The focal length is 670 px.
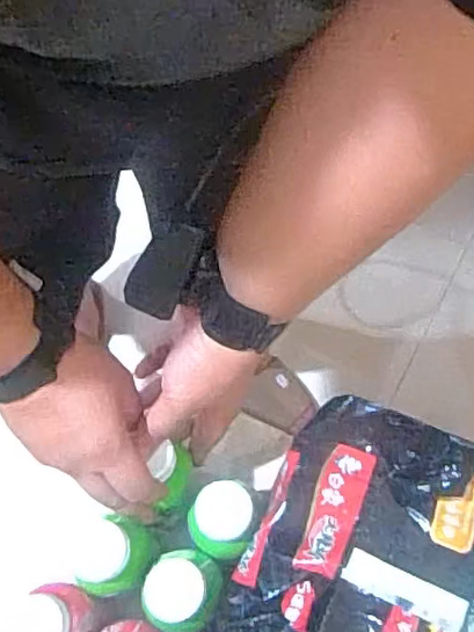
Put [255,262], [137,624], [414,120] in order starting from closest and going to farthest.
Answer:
[414,120] → [255,262] → [137,624]

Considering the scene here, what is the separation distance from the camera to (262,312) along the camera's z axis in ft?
1.296

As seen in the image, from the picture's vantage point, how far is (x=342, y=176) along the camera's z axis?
311 mm

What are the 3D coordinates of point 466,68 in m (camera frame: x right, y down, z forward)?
(0.089, -0.096, 0.260)

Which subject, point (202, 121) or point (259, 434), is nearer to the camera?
point (202, 121)

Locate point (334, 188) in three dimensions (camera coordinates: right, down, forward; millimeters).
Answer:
(46, -60, 317)

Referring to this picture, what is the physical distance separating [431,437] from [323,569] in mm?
113

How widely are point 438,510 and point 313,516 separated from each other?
0.085 metres

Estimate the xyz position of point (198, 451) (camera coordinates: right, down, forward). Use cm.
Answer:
(-3.0, 10.5, 52.0)

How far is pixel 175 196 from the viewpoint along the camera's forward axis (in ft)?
1.297

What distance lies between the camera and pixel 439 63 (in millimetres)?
261

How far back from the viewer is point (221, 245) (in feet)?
1.282

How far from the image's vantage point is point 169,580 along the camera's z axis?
1.468ft

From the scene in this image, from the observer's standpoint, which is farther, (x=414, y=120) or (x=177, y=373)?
(x=177, y=373)

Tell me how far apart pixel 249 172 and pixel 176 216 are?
0.057 meters

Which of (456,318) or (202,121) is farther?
(456,318)

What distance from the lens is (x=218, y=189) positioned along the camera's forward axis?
390mm

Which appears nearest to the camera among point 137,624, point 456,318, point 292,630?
point 292,630

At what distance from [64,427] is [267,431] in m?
0.241

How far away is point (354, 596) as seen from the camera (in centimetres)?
41.1

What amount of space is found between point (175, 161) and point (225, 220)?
0.146ft

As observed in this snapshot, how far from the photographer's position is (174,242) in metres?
0.400

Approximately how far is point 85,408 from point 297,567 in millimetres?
167
